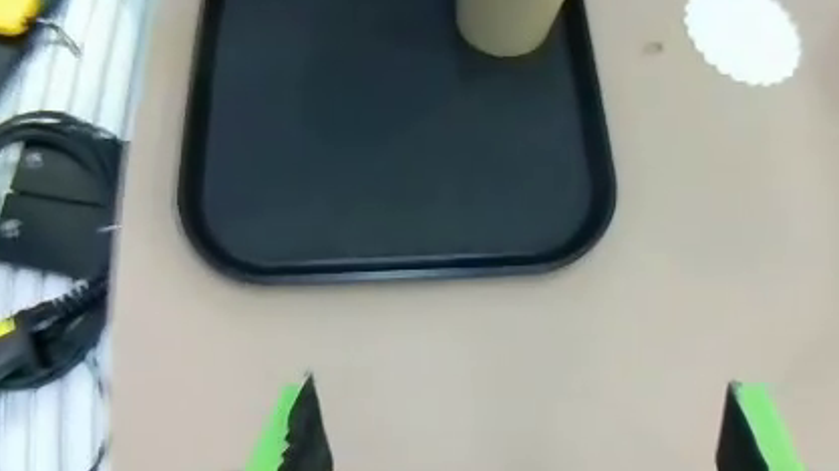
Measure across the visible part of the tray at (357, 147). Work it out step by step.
Real size ≈ 26.2 cm
Opposite edges: (194, 70), (594, 70)
Apparent size = 594 − 194 = 400 px
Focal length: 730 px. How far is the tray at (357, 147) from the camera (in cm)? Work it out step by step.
Depth = focal length × real size / apparent size = 730 × 26.2 / 400 = 47.8 cm
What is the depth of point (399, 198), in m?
0.430
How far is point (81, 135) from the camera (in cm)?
54.3
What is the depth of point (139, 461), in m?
0.346
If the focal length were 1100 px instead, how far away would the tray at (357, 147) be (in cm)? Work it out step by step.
Depth = focal length × real size / apparent size = 1100 × 26.2 / 400 = 72.0 cm
